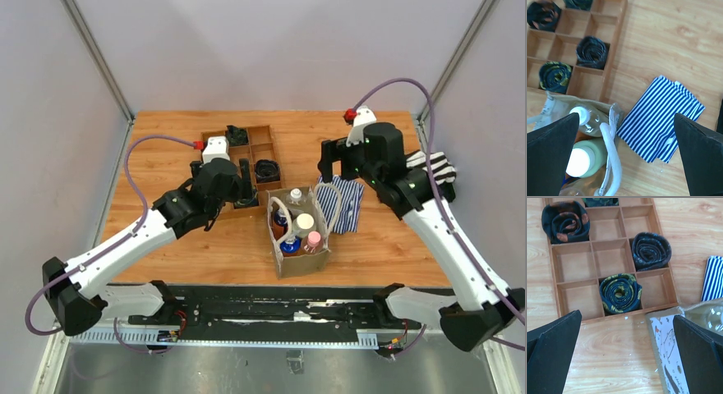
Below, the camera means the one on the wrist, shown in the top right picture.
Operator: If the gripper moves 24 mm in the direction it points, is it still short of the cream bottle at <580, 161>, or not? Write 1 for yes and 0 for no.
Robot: 0
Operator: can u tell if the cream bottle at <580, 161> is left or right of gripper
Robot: left
